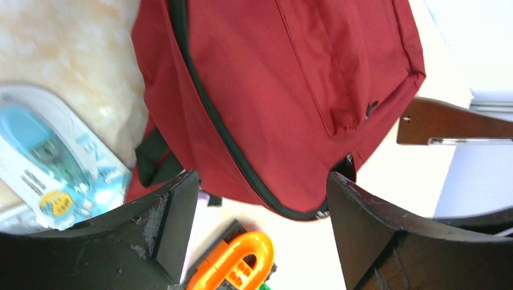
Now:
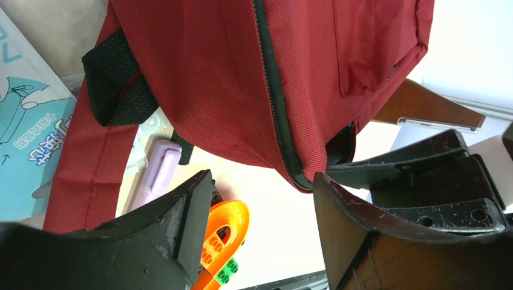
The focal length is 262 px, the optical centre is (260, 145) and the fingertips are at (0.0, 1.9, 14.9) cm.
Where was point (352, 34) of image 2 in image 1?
[326, 88]
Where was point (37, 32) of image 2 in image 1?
[112, 141]
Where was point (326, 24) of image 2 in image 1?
[300, 87]
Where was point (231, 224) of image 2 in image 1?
[257, 252]
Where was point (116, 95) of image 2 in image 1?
[155, 167]
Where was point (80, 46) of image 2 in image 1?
[134, 143]
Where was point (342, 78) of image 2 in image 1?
[327, 122]
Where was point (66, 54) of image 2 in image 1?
[126, 148]
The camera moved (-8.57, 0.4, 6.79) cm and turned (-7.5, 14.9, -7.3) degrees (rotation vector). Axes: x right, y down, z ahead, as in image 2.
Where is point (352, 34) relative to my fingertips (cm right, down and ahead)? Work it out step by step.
In image 1: (326, 88)
Lens distortion: small
Without the rotation = (326, 88) rotated by (7.5, -14.9, 7.3) degrees = (267, 58)
Parallax in x = 267 - 352 = -85 px
Pixels from centre = 267 - 260 = 7 px
Depth = (focal length · move right - pixels from centre · move ahead) / parallax = (262 · (-8.57) - 7 · 6.79) / (-85) = (-2245.34 - 47.53) / (-85) = -2292.87 / (-85) = 27.0 cm
Right of the camera = (x - centre x) · depth / focal length = (352 - 260) · 27.0 / 262 = 9.5 cm
Down from the camera = (y - centre y) · depth / focal length = (34 - 145) · 27.0 / 262 = -11.4 cm
Offset = (right, down, depth) - fingertips = (9.5, -11.4, 27.0) - (0.0, 1.9, 14.9) = (9.5, -13.3, 12.1) cm
Between the fingers? no
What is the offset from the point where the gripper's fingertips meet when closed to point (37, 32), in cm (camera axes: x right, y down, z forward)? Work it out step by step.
In image 1: (112, 141)
Lens distortion: small
Without the rotation = (112, 141) rotated by (7.5, -14.9, 7.3) degrees = (5, 73)
Parallax in y = 73 - 32 = 41 px
Pixels from centre = 73 - 145 = -72 px
Depth = (focal length · move down - pixels from centre · move ahead) / parallax = (262 · 0.4 - (-72) · 6.79) / 41 = (104.8 - (-488.88)) / 41 = 593.68 / 41 = 14.5 cm
Right of the camera ≈ -12.5 cm
Down from the camera ≈ -6.3 cm
Offset = (right, down, depth) - fingertips = (-12.5, -6.3, 14.5) - (0.0, 1.9, 14.9) = (-12.5, -8.2, -0.4) cm
Between the fingers? no
